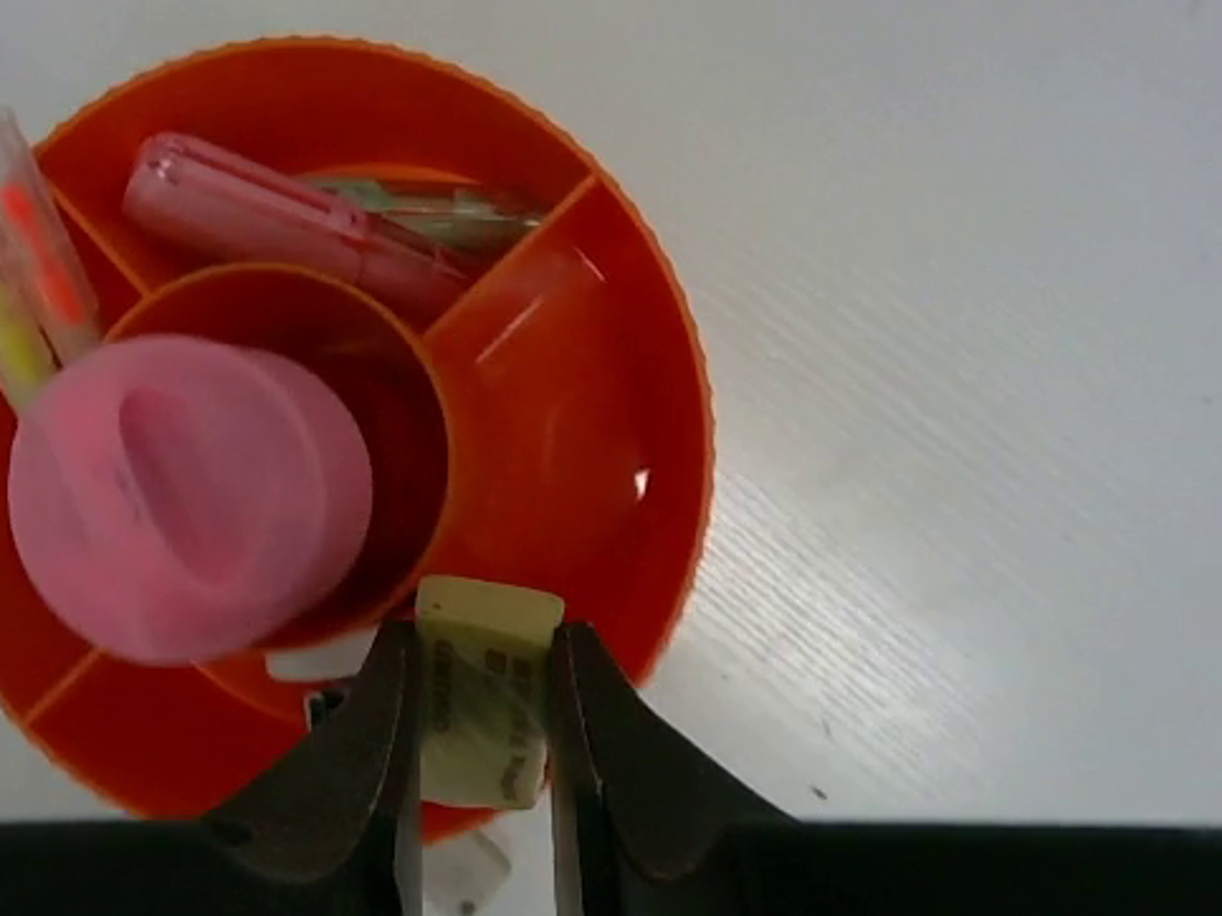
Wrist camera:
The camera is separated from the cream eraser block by 13.8 cm.
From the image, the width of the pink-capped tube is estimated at 4.7 cm.
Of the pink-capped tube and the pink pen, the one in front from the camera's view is the pink-capped tube.
